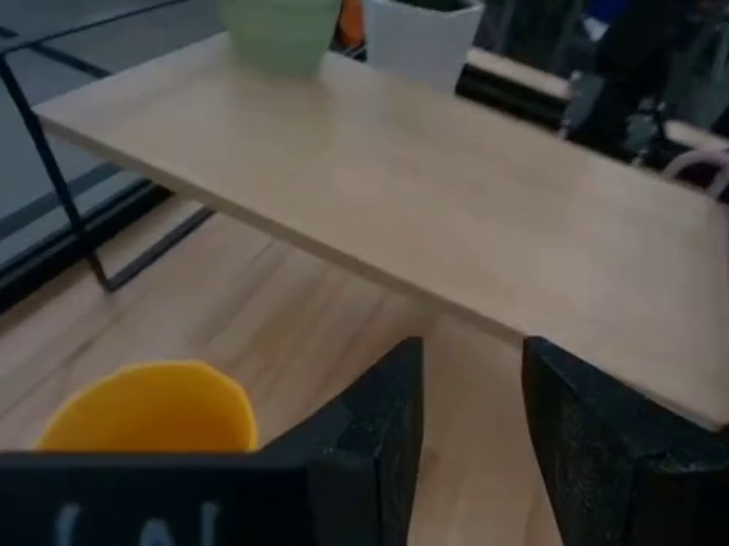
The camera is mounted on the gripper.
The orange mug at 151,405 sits 20 cm from the gripper's fingertips.
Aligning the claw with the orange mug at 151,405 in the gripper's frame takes 15 cm to the left and 8 cm down.
